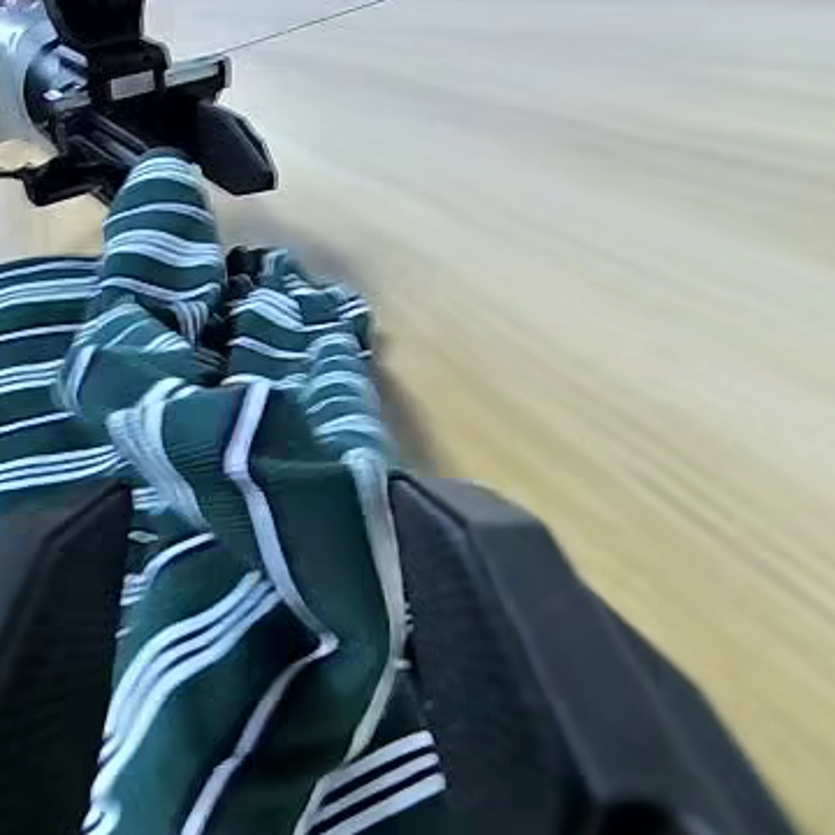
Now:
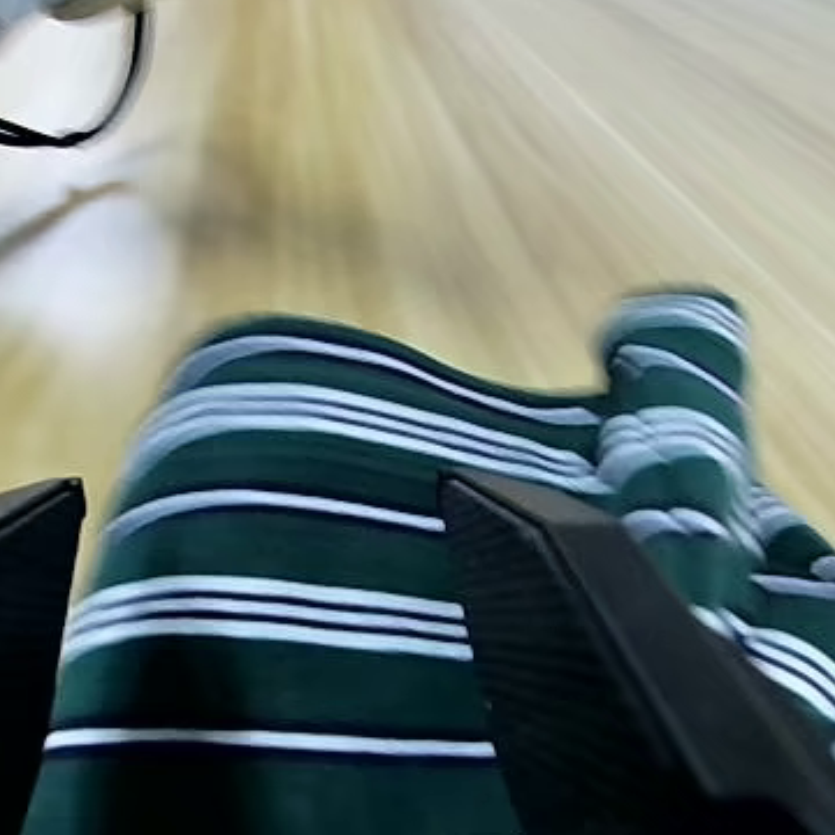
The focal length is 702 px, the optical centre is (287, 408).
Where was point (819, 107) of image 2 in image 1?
[437, 65]
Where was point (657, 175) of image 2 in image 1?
[326, 147]
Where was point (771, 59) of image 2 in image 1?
[407, 47]
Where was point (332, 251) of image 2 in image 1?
hidden
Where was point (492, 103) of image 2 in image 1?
hidden
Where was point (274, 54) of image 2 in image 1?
hidden
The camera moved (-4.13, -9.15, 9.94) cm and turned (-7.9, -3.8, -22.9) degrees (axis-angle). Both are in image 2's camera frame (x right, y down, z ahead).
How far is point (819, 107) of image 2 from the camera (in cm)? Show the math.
Match in image 1: (437, 65)
Lens distortion: small
Corrected for the turn = (437, 65) rotated by (7.9, 3.8, 22.9) degrees = (654, 35)
Parallax in x = 654 - 819 = -165 px
Pixels from centre = 654 - 287 = 367 px
Depth = (focal length × move right - pixels from centre × move ahead) / parallax = (702 × (-4.13) - 367 × 9.94) / (-165) = (-2899.26 - 3647.98) / (-165) = -6547.24 / (-165) = 39.7 cm
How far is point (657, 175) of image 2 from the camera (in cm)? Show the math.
Match in image 1: (326, 147)
Lens distortion: small
Corrected for the turn = (326, 147) rotated by (7.9, 3.8, 22.9) degrees = (502, 78)
Parallax in x = 502 - 657 = -155 px
Pixels from centre = 502 - 287 = 215 px
Depth = (focal length × move right - pixels from centre × move ahead) / parallax = (702 × (-4.13) - 215 × 9.94) / (-155) = (-2899.26 - 2137.1) / (-155) = -5036.36 / (-155) = 32.5 cm
